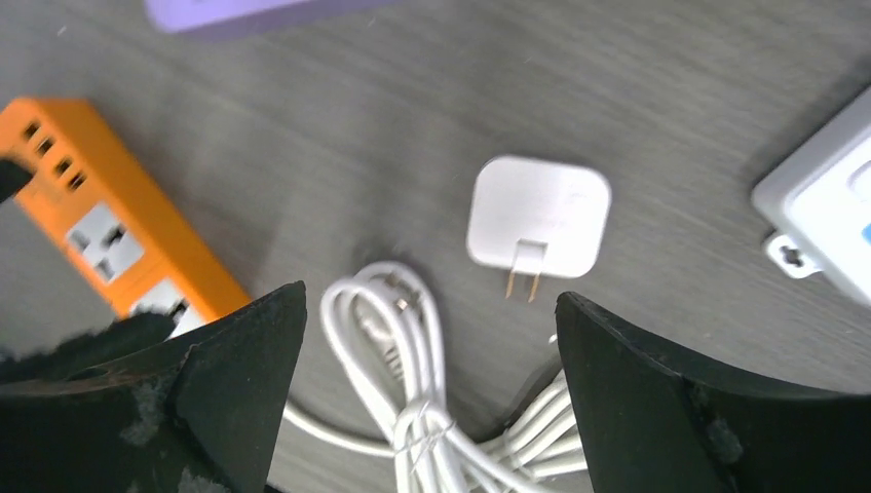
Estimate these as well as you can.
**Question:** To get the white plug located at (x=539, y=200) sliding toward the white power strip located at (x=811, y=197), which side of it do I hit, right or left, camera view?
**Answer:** left

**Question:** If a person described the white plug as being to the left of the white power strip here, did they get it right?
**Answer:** yes

